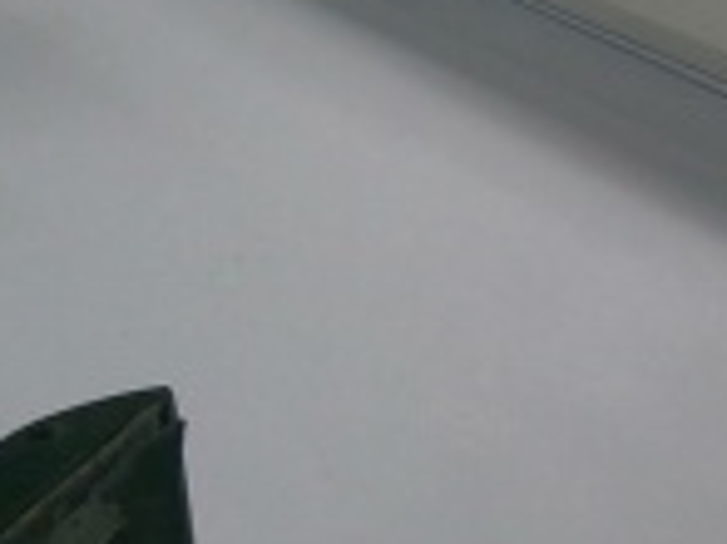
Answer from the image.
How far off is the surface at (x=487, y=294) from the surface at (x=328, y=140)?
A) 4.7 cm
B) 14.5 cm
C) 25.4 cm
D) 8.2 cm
D
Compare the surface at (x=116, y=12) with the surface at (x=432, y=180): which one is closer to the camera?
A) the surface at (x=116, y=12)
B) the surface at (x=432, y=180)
B
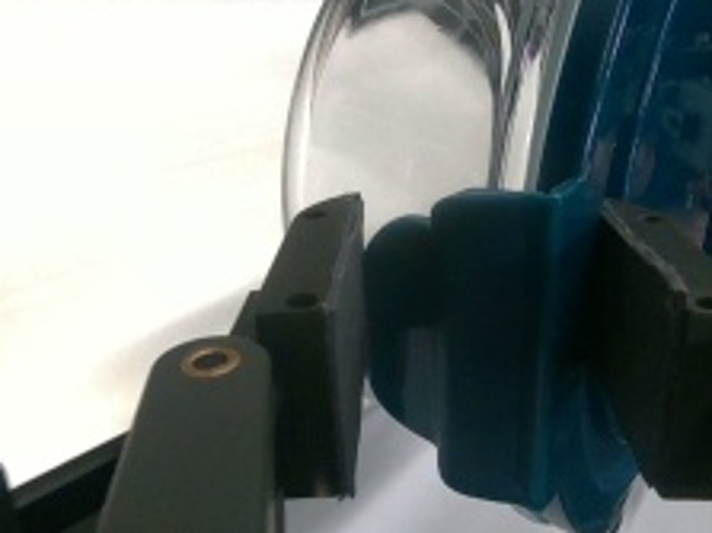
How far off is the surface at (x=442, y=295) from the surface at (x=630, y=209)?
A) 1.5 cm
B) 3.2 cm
B
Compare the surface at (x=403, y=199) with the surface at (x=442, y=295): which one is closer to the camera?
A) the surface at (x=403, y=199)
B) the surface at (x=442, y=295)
B
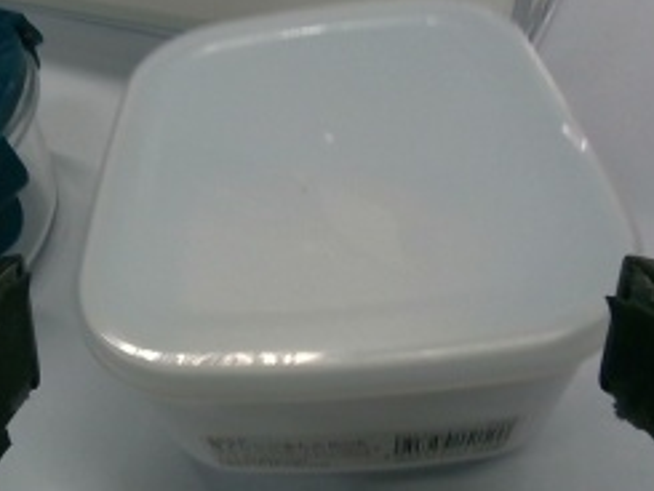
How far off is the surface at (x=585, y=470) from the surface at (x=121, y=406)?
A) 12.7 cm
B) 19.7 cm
A
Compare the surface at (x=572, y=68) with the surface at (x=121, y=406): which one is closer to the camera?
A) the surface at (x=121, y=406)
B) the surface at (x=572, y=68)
A
